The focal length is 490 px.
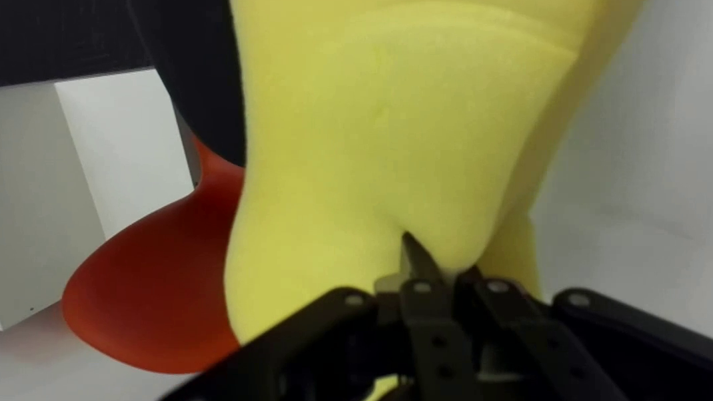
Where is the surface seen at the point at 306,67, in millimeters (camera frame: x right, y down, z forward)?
(-16, -41, 152)

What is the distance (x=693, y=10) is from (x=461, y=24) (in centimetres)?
17.7

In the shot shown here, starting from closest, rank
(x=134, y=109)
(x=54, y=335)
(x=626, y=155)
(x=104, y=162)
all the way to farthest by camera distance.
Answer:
(x=626, y=155), (x=134, y=109), (x=104, y=162), (x=54, y=335)

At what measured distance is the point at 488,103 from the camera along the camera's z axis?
136mm

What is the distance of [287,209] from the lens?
168 millimetres

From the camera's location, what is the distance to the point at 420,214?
0.151m

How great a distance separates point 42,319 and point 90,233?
27.8cm

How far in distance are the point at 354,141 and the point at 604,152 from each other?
0.191 metres

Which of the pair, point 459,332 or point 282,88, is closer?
point 459,332

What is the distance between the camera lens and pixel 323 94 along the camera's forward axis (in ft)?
0.498

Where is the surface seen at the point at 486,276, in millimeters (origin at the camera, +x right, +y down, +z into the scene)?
(39, 23, 147)

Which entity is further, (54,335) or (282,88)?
(54,335)

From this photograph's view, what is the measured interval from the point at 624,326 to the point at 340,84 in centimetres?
9.9

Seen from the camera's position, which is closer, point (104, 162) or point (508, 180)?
point (508, 180)

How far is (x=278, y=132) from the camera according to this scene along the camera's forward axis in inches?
6.37

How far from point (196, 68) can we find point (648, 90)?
2.199 feet

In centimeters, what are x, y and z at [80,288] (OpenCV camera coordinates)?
(-35.2, 11.3, 61.4)

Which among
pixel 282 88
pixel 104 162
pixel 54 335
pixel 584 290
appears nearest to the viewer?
pixel 584 290

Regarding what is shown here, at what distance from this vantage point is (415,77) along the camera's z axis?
0.460 feet

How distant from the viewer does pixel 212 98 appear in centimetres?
78.0

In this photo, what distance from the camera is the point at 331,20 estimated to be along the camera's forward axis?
0.145m

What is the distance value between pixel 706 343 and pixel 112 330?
1.956 feet

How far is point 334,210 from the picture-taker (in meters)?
0.162
